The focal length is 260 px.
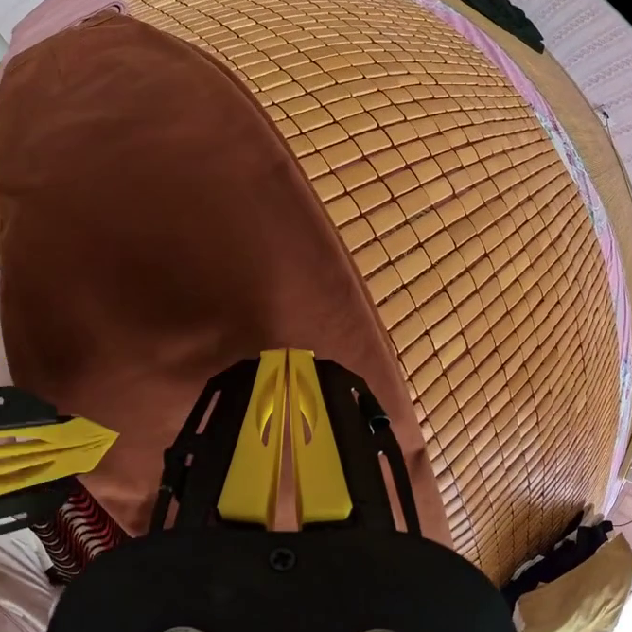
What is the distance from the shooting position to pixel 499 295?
0.942ft

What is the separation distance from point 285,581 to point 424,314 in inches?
9.95

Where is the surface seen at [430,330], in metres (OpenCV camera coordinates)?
(0.115, 0.012, 0.256)

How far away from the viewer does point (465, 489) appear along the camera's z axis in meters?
0.260

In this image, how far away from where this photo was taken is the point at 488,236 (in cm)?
28.4

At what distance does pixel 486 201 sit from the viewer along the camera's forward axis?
0.956 feet

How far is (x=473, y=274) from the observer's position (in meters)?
0.274

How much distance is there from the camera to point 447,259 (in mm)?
266

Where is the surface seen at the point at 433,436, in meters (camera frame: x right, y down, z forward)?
(0.129, 0.123, 0.249)

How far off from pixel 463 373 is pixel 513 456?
0.181 meters

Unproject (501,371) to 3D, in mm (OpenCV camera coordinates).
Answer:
(233, 60, 283)

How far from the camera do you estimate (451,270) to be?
26.6cm

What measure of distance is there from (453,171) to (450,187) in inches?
1.11

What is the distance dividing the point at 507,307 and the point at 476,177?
16.6 centimetres

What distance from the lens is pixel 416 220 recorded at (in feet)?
0.850

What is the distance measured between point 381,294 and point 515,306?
204 mm

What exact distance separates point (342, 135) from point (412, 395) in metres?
0.269

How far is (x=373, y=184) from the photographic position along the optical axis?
24.9 cm
